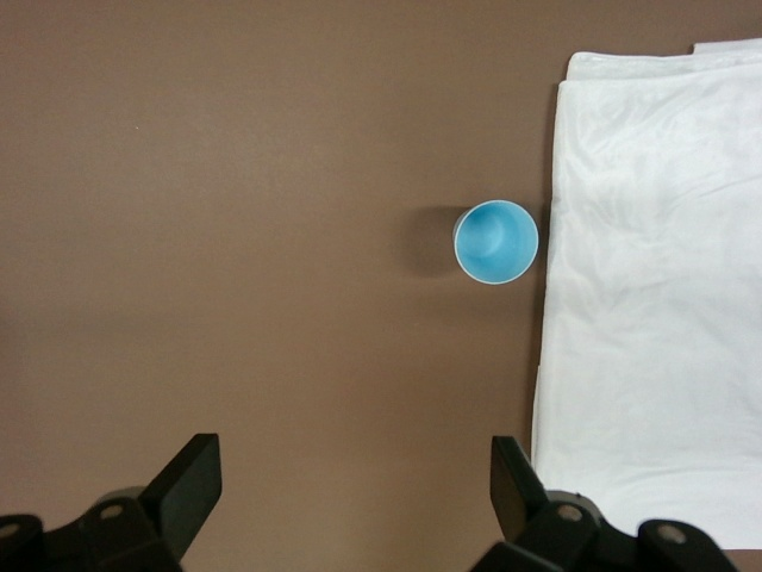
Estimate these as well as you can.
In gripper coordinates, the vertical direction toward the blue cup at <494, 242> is up.
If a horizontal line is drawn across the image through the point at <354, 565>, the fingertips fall above it.
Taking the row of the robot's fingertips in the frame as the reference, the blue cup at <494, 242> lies above it.
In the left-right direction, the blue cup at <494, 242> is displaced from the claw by 5 inches right.
